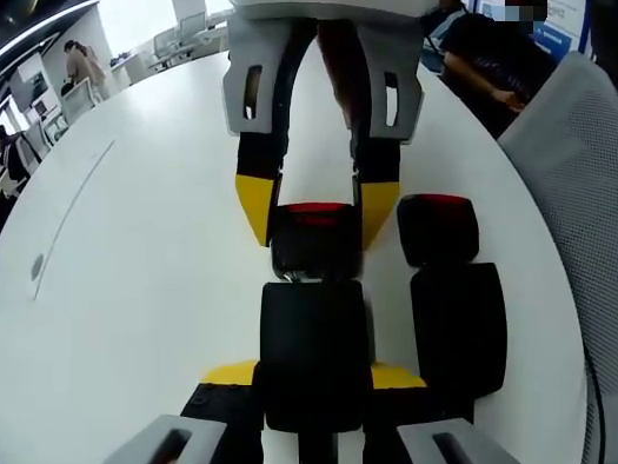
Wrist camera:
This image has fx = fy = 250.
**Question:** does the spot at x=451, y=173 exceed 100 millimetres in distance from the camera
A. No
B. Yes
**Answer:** B

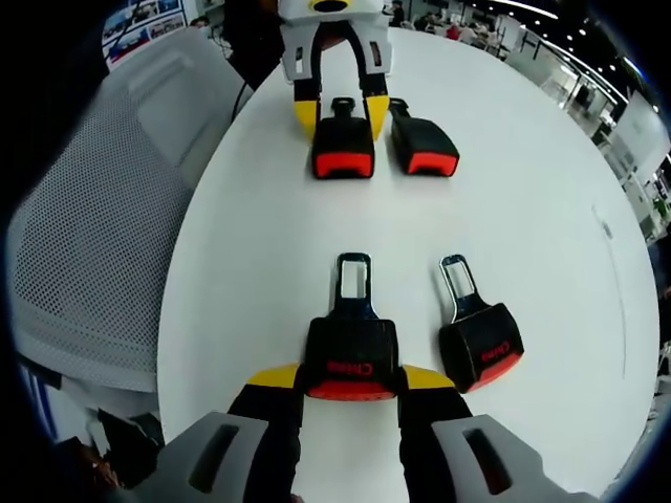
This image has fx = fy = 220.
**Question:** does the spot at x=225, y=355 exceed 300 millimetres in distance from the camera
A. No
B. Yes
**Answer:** A

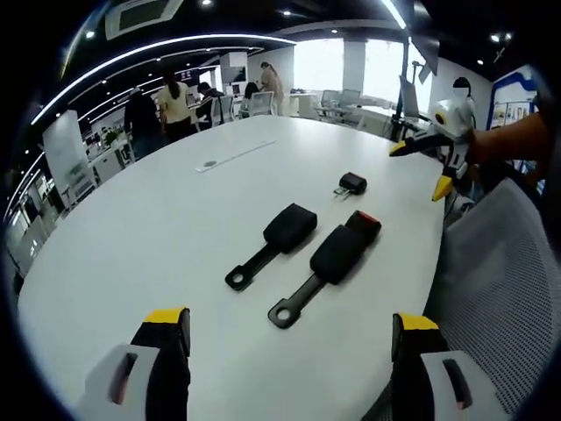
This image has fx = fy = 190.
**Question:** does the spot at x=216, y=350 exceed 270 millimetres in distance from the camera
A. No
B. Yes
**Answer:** A

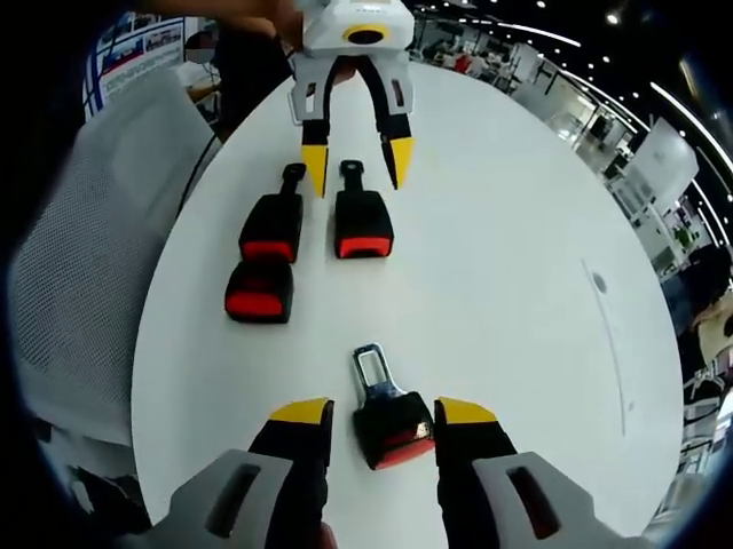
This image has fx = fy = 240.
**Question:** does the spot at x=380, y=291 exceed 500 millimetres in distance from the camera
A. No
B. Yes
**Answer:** A

